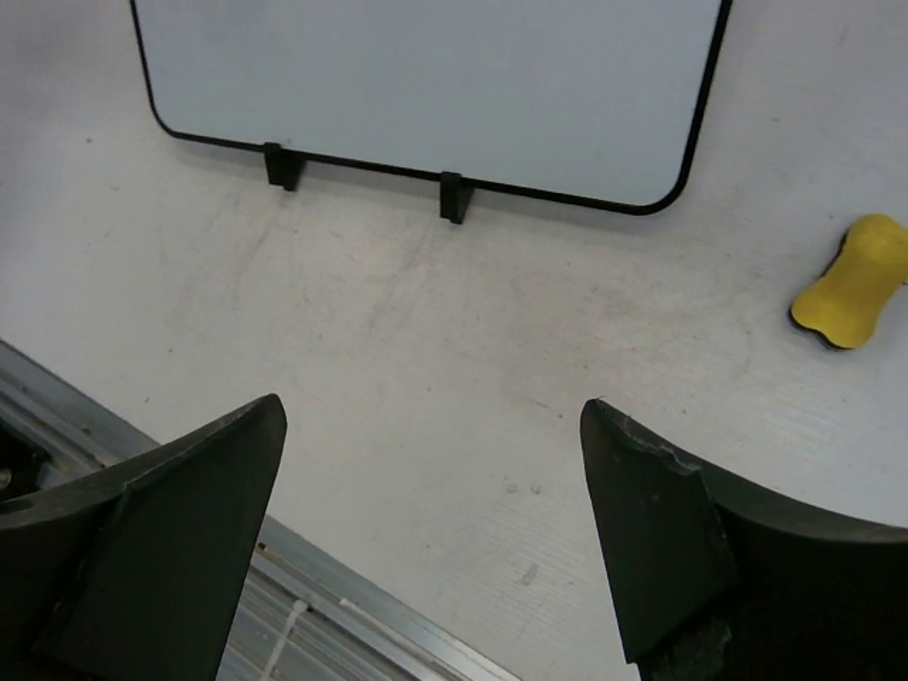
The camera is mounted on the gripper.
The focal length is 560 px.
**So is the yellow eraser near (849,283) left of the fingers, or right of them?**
Right.

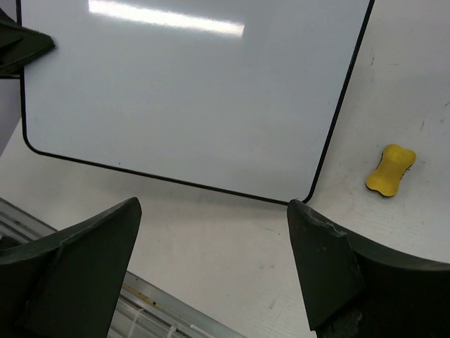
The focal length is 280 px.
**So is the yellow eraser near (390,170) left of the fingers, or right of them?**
Right.

